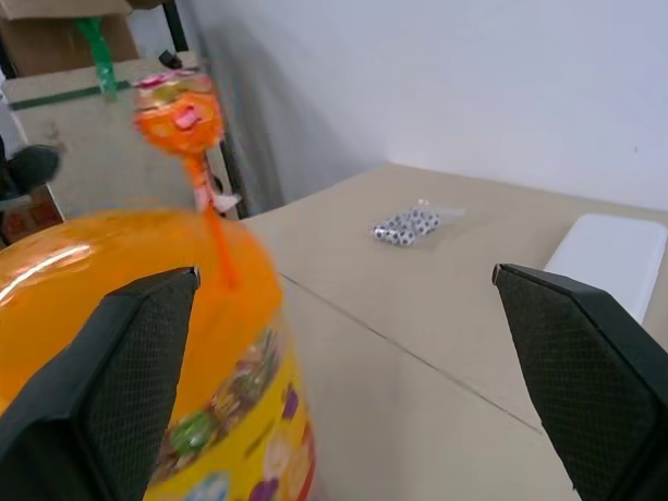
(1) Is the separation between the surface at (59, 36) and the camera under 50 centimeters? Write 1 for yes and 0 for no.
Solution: 0
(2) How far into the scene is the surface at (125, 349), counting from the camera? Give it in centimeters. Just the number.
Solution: 6.6
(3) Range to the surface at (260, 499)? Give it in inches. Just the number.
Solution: 6.9
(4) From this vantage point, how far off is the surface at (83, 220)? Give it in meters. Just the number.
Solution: 0.193
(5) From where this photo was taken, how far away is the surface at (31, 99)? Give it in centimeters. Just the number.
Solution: 84.2
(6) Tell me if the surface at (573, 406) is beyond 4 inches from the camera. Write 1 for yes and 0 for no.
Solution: 0
